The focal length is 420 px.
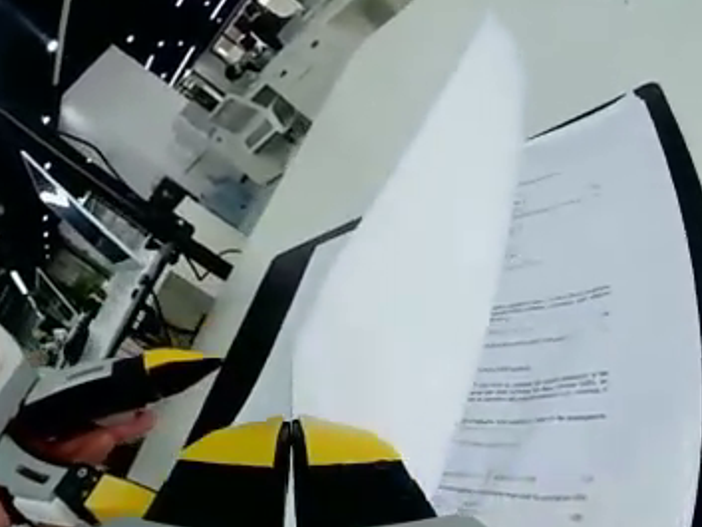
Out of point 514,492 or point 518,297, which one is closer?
point 514,492

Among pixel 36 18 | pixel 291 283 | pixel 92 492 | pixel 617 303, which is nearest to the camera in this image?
pixel 92 492

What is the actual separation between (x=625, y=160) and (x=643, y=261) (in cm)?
7.3

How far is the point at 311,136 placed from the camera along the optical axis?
82.3 centimetres

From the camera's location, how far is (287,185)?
0.740m

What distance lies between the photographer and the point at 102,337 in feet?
1.829

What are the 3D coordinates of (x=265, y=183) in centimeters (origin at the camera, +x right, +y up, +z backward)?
(-78.1, 73.5, -377.2)

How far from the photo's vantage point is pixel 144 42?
4501 mm

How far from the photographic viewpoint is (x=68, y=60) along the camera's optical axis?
138.66 inches

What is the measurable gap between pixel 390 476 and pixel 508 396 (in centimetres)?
12.7

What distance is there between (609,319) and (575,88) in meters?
0.206

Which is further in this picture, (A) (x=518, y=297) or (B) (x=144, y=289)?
(B) (x=144, y=289)

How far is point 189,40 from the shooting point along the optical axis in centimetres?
482.2

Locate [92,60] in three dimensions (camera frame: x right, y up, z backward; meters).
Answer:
(-3.046, 2.464, -3.933)

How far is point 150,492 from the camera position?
0.489 feet

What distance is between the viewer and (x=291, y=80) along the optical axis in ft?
8.907

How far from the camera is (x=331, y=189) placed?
0.559 m

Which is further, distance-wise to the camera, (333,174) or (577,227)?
(333,174)

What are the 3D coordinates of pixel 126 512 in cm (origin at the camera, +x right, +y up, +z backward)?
(-9.2, -11.1, -14.1)

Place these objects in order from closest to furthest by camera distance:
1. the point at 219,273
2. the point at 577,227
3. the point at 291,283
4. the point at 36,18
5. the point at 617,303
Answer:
1. the point at 617,303
2. the point at 577,227
3. the point at 291,283
4. the point at 219,273
5. the point at 36,18

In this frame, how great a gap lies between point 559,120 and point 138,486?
1.149ft

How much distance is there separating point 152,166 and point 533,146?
4.375 metres

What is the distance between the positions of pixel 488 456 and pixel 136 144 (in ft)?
14.856
